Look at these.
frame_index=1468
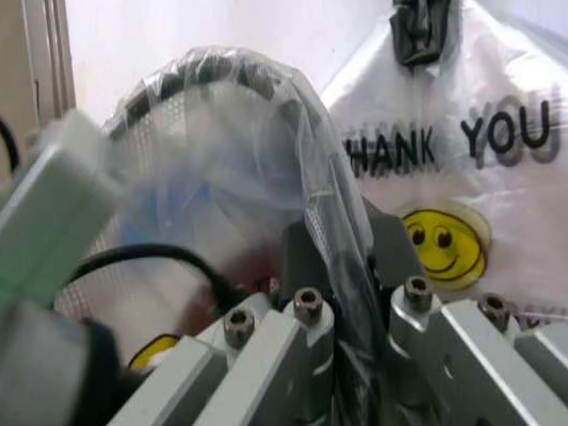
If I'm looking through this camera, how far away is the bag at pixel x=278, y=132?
Approx. 13.3 cm

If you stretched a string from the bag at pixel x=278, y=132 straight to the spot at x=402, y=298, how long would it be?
Approx. 6.6 cm

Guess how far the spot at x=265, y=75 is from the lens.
Approx. 13.3 cm

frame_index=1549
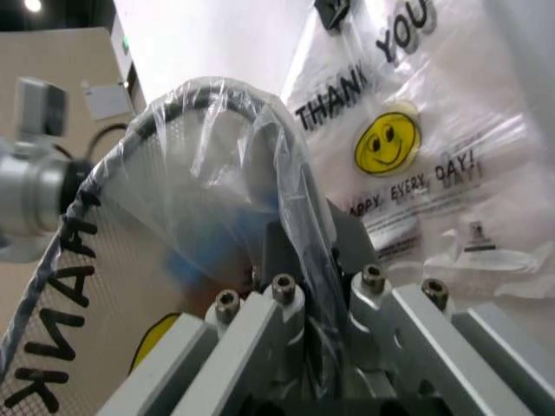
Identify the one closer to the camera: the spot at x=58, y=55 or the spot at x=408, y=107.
The spot at x=408, y=107

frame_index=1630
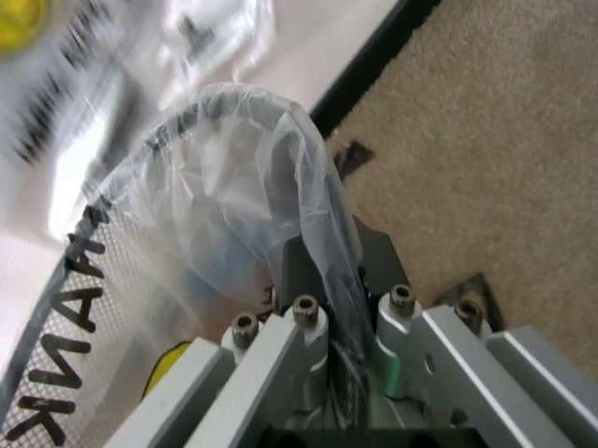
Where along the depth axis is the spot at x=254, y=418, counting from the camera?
Approx. 6.1 cm

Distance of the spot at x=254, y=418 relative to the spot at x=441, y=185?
Approx. 35.5 cm

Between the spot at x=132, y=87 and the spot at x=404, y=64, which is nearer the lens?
The spot at x=132, y=87

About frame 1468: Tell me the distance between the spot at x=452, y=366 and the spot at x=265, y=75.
Approx. 9.7 cm

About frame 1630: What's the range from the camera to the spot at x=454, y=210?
Approx. 34.2 cm

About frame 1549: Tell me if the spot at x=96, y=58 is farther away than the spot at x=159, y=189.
Yes

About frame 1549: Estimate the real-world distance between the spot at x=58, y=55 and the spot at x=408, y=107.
Approx. 277.7 cm

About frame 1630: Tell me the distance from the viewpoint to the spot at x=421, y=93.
Approx. 40.5 cm

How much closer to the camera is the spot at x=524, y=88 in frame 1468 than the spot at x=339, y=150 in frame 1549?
15.2 cm

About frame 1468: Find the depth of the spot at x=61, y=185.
Approx. 10.9 cm

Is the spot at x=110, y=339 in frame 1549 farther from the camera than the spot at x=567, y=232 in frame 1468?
No

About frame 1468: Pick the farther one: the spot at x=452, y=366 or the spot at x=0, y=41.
The spot at x=0, y=41

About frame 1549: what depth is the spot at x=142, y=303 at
Approx. 20.8 cm

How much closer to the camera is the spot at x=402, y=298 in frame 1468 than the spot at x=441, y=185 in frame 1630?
26.5 cm

